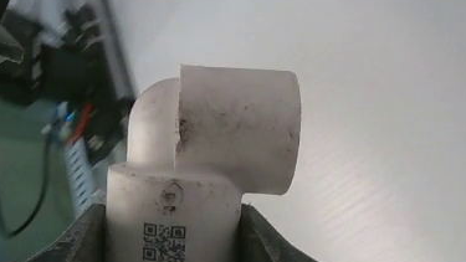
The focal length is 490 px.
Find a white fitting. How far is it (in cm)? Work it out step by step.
Pixel: (213, 133)
Opposite edges: (109, 175), (289, 185)
Span in the image = √((289 − 109)² + (185 − 175)²) = 180 px
Physical span ≈ 4.7 cm
Depth = focal length × physical span ÷ span in the image = 490 × 4.7 ÷ 180 = 12.8 cm
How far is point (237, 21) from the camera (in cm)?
39.0
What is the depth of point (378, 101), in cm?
28.6
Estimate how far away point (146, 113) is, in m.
0.128
